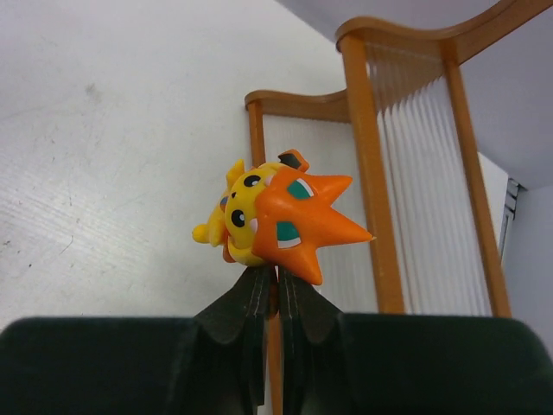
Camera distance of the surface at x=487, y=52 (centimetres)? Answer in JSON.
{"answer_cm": 45.1}
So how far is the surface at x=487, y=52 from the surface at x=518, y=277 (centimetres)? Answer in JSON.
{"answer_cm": 38.1}
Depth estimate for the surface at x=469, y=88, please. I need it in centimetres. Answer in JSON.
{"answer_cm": 51.1}
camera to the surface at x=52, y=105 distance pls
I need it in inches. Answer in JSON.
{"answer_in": 13.1}
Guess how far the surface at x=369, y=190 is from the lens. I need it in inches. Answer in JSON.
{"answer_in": 10.6}
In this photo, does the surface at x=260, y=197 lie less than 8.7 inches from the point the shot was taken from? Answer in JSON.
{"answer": true}
